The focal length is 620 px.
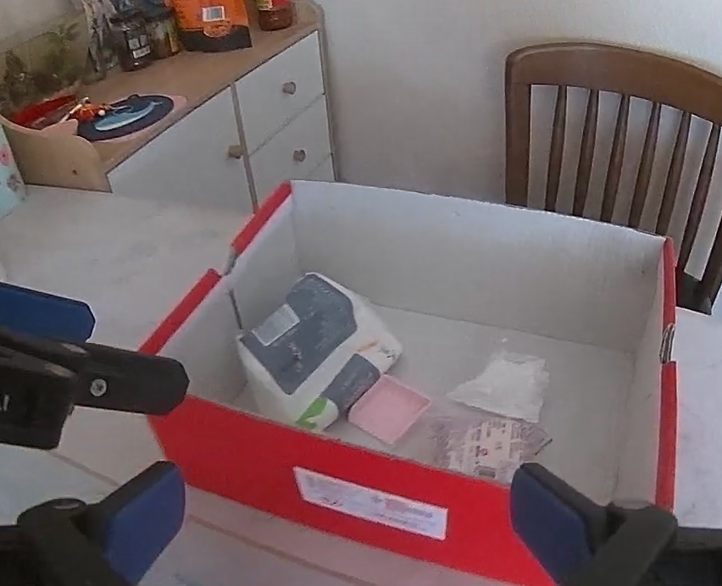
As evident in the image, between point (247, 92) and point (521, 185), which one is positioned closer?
point (247, 92)

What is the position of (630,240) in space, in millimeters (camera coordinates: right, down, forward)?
(174, -36, 384)

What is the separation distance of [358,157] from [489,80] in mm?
333

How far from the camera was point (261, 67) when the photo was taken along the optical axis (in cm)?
96.2

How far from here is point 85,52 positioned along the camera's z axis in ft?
2.900

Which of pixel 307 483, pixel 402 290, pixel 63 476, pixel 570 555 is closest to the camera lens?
pixel 570 555

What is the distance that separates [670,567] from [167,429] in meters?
0.301

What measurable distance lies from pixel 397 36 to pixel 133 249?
0.701 metres

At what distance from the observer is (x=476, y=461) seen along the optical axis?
33.1 cm

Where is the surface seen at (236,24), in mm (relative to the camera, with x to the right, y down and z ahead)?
(-204, -449, 976)

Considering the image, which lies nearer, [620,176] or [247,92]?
[247,92]

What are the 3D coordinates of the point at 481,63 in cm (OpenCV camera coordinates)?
(21.3, -40.6, 105.1)

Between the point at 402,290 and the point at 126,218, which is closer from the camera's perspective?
the point at 402,290

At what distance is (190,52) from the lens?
3.343 feet

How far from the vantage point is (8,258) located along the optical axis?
2.017 ft

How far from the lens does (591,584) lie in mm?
68

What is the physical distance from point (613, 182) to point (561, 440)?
77.0 centimetres

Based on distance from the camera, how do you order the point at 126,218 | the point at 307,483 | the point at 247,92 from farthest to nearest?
the point at 247,92, the point at 126,218, the point at 307,483

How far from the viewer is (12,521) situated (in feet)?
1.191

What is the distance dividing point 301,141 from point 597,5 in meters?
0.578

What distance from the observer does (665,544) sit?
0.076 m

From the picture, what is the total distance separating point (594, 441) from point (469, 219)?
170 millimetres

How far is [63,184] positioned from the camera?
720 millimetres
